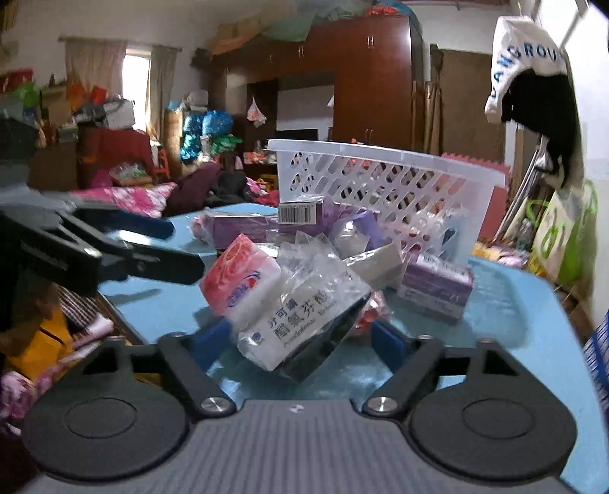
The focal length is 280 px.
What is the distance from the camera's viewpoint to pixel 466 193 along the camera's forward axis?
0.772 feet

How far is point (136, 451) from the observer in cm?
3.6

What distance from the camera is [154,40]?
2702 millimetres

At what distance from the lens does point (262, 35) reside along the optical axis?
2.609 metres

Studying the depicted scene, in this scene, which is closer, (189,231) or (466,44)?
(189,231)

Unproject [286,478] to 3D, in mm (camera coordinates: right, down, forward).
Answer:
(-2, 38, 37)

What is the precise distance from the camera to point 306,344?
11.8cm

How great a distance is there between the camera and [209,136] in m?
3.018

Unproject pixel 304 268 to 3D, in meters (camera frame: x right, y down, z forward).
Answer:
(0.002, 0.007, 0.140)

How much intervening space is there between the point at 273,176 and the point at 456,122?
6.706 ft

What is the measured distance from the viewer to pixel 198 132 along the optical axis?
3.141m

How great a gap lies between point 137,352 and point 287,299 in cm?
7.0

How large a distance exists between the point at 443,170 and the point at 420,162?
0.023m

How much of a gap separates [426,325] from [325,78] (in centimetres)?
309.3

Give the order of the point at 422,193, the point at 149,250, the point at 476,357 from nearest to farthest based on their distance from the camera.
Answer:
the point at 476,357 < the point at 149,250 < the point at 422,193

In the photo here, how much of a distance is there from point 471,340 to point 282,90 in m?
3.727

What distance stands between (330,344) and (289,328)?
0.020m

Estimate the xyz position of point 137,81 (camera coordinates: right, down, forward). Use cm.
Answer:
(-218.5, -230.0, 279.9)

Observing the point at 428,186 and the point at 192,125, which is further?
the point at 192,125

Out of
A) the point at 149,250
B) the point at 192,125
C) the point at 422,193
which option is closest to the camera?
the point at 149,250

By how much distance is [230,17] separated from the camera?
2906mm

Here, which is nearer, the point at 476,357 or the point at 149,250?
the point at 476,357

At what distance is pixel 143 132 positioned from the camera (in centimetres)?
280.7
